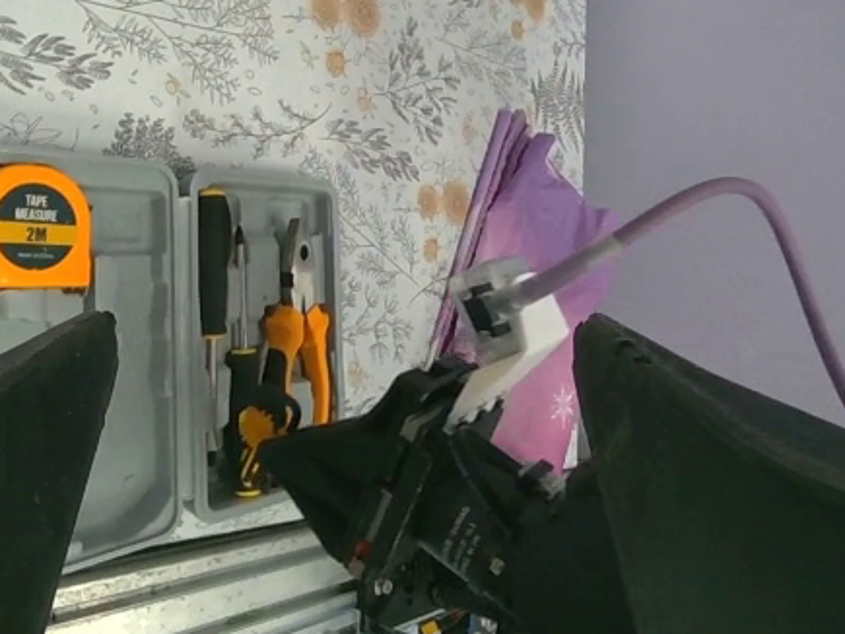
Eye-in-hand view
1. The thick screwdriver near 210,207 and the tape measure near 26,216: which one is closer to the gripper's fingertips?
The tape measure
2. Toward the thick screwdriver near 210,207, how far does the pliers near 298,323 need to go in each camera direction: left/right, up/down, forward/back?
Left by 4.5 centimetres, up by 7.0 centimetres, back by 4.5 centimetres
